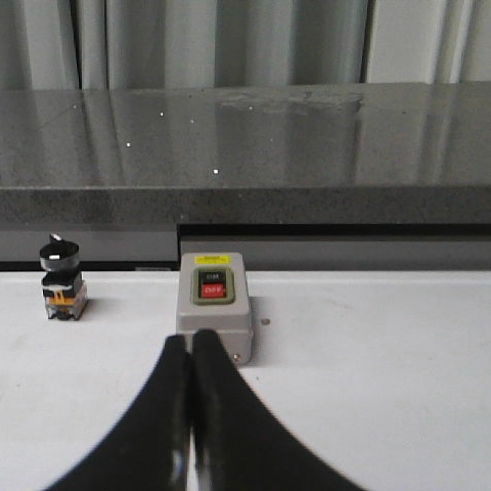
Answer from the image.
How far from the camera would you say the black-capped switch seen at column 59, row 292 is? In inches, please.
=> Estimated at 17.7 in.
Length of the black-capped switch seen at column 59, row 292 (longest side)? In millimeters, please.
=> I make the black-capped switch seen at column 59, row 292 about 76 mm.
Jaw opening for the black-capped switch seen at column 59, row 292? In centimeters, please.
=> I'd estimate 3.6 cm.
